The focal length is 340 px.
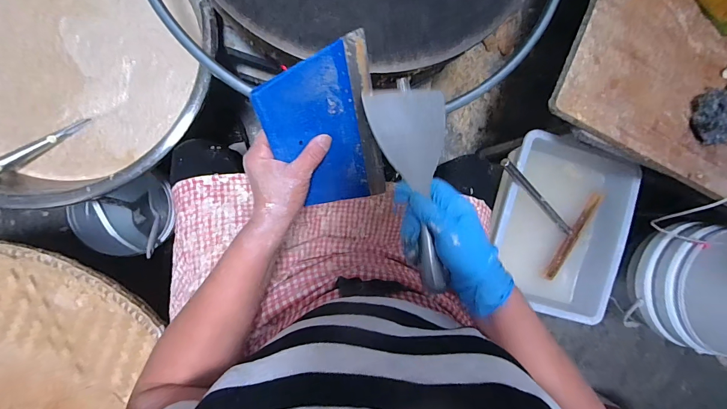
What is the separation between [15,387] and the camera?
61.1 cm

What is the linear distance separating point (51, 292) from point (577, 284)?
1066 millimetres

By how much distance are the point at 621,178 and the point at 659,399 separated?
38.96 inches

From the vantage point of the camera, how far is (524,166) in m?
0.71

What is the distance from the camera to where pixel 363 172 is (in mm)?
419

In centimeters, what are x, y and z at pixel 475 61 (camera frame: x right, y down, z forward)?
(37.1, -47.2, 112.6)

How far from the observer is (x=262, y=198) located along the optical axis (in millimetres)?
351

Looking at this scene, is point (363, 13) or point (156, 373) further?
point (363, 13)

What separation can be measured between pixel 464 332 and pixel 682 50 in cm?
67.1

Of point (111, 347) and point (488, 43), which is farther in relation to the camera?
point (488, 43)

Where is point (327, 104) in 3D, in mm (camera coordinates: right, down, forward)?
(-38, -104, 356)

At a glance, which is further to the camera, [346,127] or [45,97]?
[45,97]

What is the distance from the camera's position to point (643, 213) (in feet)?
3.31

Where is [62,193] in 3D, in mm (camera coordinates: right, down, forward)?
(-509, -19, 576)

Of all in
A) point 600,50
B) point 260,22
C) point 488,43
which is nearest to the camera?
point 260,22

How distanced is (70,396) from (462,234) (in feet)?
2.53

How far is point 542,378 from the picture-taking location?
33.9 centimetres

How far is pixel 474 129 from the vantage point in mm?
1130

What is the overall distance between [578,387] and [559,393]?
0.092 ft

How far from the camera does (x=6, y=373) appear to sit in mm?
607

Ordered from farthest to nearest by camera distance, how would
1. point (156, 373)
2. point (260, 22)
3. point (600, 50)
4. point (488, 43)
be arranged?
point (488, 43)
point (600, 50)
point (260, 22)
point (156, 373)

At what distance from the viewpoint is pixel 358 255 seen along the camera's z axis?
1.716ft

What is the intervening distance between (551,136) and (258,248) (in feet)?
2.10
